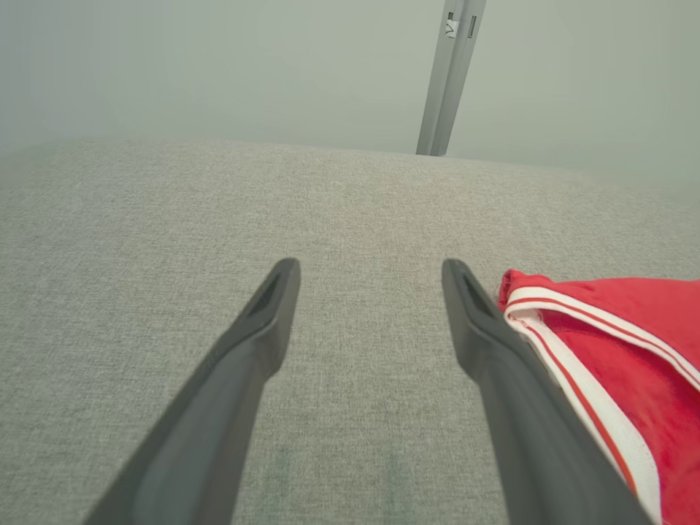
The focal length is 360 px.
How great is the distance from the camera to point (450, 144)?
28.39 inches

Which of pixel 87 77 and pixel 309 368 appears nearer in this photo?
pixel 309 368

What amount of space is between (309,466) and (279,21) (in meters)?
0.63

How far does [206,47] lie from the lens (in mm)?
576

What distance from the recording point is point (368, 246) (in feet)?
0.84

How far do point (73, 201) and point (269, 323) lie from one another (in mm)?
273

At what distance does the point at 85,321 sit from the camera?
189 mm

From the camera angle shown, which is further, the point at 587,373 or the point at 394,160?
the point at 394,160

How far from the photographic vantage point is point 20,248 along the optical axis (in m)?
0.23

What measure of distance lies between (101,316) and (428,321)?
7.02 inches

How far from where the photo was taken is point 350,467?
0.492ft

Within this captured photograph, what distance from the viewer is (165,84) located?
612mm

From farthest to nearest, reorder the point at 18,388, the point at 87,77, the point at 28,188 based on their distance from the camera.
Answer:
the point at 87,77 > the point at 28,188 > the point at 18,388

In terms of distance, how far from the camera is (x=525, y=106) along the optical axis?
2.205 feet

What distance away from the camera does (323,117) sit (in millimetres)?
678

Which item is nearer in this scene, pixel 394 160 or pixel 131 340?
pixel 131 340

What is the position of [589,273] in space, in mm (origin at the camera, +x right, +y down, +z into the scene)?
(174, 8, 253)

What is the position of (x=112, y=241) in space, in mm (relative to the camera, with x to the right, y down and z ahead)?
(-157, -14, 238)

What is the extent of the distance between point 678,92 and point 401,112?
56.4cm

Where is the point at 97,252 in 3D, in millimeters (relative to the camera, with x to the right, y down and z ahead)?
(-160, -6, 229)

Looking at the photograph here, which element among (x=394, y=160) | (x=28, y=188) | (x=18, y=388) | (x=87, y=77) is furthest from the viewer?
(x=87, y=77)

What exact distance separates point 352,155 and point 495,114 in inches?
17.19

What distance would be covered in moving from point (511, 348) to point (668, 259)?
302 mm
